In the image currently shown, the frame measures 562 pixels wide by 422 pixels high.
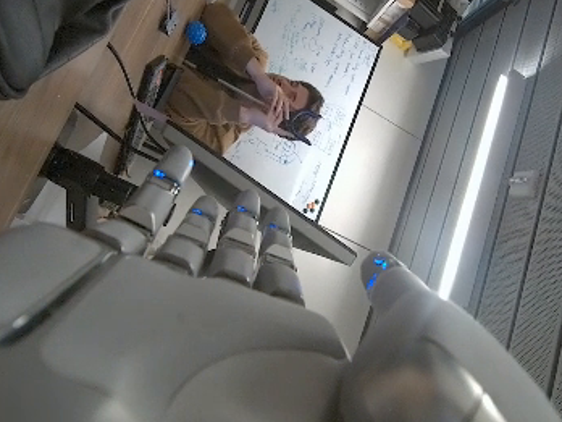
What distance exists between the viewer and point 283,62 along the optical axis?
2059mm

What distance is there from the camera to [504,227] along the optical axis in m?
1.701

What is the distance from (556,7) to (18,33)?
2.566 meters

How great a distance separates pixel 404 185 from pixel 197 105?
1774mm

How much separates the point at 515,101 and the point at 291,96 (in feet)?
4.508

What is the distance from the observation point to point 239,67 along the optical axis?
1200mm

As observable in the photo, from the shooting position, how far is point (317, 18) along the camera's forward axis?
2.103 metres

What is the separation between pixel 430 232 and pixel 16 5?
2263mm

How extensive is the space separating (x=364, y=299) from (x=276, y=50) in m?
1.597

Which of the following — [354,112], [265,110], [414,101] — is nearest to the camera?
[265,110]

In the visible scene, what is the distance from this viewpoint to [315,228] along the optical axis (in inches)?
23.56

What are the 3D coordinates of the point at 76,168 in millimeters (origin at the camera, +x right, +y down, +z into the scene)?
(-274, -54, 495)

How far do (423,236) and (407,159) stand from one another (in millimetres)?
587

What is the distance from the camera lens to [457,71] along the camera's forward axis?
8.159 feet

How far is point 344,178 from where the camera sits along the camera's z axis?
2.403 meters

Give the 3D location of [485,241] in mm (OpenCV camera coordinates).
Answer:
(1038, 141, 1770)

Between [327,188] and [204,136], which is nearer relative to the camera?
[204,136]

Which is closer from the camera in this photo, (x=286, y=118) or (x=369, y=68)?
(x=286, y=118)

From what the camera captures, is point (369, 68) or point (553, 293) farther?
point (369, 68)

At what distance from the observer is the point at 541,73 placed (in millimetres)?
1799

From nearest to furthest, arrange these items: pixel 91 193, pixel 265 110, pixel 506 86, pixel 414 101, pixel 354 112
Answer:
pixel 91 193 < pixel 265 110 < pixel 506 86 < pixel 354 112 < pixel 414 101

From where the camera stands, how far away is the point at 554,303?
1375mm

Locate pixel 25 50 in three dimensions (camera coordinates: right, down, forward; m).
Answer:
(-0.137, -0.080, 0.196)
